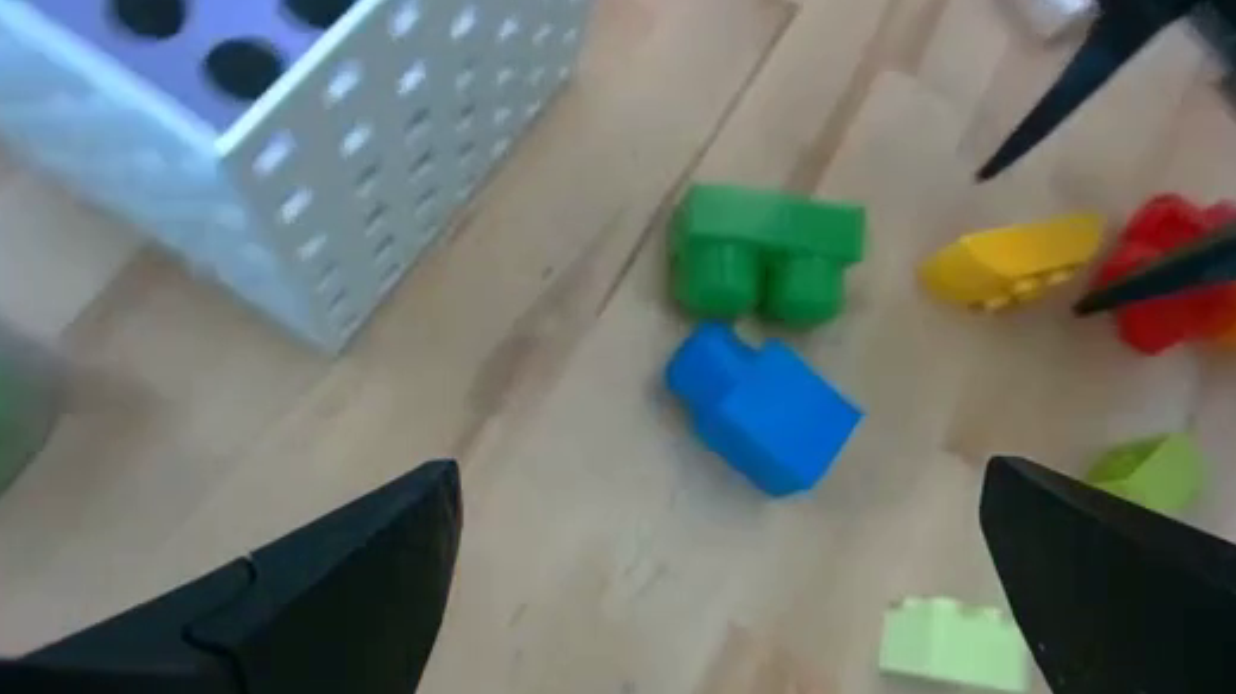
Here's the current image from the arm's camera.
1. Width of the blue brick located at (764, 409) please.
Approximately 4.2cm
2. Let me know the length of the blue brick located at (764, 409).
Approximately 6.0cm
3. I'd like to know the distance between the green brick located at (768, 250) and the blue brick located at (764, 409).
Approximately 5.6cm
